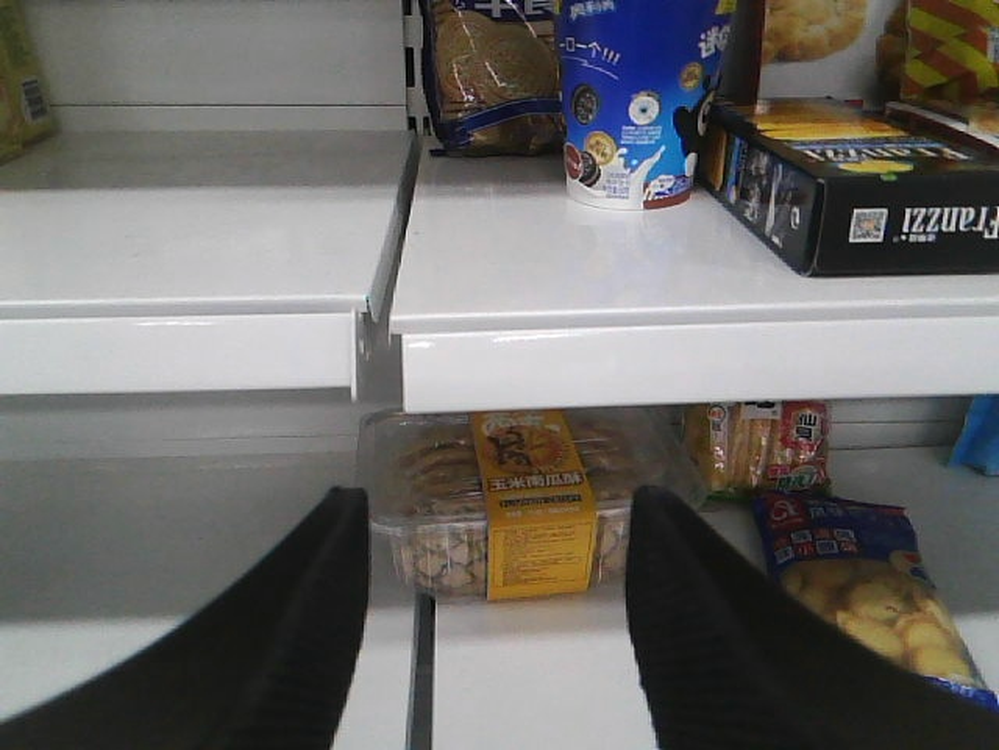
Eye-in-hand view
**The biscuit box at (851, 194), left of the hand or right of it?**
right

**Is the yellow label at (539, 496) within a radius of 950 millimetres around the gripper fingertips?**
yes

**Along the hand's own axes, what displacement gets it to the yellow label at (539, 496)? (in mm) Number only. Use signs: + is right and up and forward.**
30, -202, 339

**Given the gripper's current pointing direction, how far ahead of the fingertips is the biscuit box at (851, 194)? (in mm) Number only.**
188

